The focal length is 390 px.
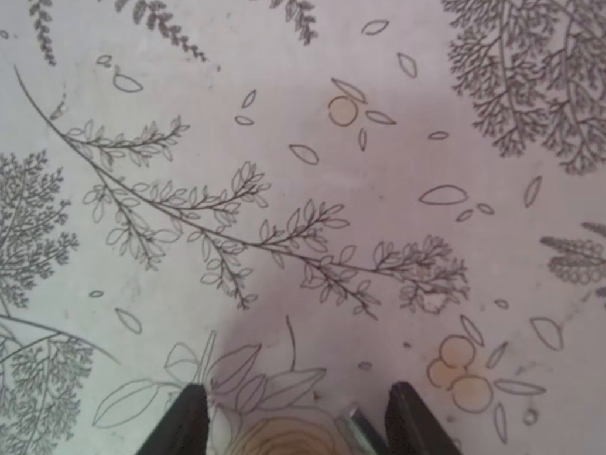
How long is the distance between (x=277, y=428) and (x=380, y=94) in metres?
0.08

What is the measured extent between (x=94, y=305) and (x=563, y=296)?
0.393ft

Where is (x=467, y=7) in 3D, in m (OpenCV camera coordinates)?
(0.041, -0.052, 0.094)

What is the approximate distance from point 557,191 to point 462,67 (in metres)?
0.04

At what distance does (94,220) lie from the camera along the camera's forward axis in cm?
10.7

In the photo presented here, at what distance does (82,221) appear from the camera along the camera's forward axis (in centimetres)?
10.7

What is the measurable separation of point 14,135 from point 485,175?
12.7 cm

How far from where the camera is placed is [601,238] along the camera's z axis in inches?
3.78

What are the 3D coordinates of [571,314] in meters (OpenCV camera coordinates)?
(0.064, 0.019, 0.098)

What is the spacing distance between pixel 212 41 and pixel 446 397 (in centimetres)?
10.4

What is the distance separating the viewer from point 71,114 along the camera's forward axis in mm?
105

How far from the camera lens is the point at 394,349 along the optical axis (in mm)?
102

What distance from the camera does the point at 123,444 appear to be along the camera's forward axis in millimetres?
110

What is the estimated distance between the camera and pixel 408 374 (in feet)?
0.34

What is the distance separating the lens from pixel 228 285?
10.5 cm

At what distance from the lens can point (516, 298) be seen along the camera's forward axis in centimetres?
9.9

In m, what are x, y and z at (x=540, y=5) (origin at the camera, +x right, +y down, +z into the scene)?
(0.058, -0.051, 0.093)
